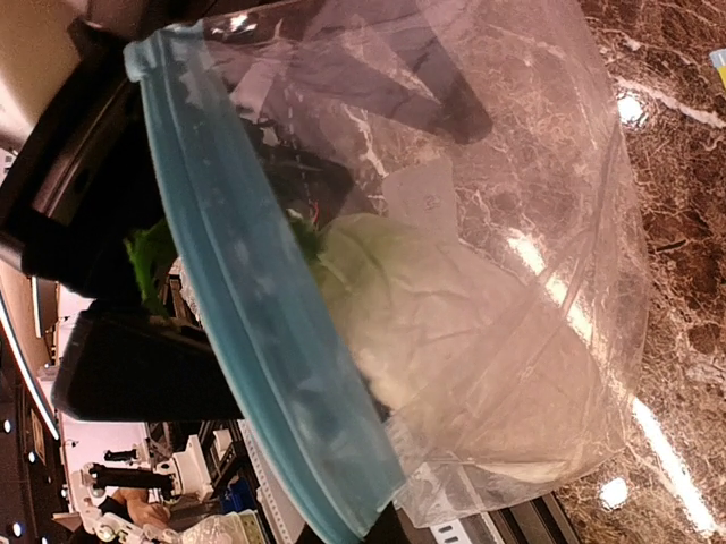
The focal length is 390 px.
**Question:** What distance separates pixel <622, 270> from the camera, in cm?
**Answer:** 17.1

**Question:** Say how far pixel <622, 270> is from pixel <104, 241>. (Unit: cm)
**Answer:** 22.0

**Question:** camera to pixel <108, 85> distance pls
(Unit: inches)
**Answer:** 2.4

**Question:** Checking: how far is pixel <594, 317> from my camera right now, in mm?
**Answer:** 184

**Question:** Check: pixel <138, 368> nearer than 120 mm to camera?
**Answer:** Yep

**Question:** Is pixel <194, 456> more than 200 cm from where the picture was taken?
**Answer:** Nope

